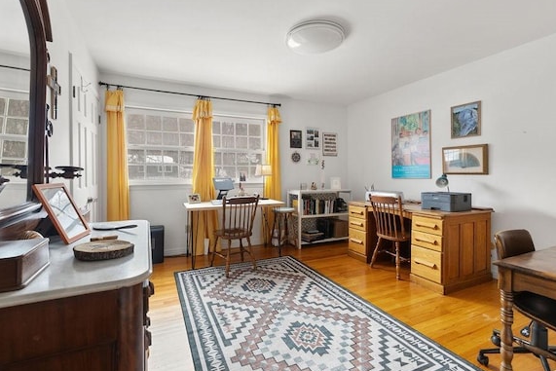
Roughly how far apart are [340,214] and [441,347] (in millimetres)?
2614

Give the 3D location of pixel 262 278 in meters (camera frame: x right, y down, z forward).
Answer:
(-0.16, 0.97, 2.85)

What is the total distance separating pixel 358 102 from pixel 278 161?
5.75ft

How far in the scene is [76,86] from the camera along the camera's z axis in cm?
215

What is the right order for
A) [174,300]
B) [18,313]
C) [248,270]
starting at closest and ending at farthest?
[18,313]
[174,300]
[248,270]

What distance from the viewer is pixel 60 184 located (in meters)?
1.25

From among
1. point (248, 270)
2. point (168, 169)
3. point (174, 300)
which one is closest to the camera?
point (174, 300)

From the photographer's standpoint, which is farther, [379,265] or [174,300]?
[379,265]

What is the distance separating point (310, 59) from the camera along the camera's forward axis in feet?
9.51

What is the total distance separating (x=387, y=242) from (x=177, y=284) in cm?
266

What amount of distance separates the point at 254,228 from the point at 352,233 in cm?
146

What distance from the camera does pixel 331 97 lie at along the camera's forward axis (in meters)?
4.36

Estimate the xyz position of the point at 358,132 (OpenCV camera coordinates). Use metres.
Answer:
(1.39, -0.91, 4.62)

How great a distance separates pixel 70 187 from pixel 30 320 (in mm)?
1691

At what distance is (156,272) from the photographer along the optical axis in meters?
3.06

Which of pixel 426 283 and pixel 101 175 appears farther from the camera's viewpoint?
pixel 101 175

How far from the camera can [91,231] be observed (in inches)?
53.2

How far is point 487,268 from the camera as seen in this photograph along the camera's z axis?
283 cm

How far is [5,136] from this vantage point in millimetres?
940

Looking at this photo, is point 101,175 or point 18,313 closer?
point 18,313

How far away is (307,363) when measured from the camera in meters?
1.60

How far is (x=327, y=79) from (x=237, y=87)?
127 centimetres

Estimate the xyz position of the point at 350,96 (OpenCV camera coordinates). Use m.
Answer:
(1.17, -1.44, 4.32)
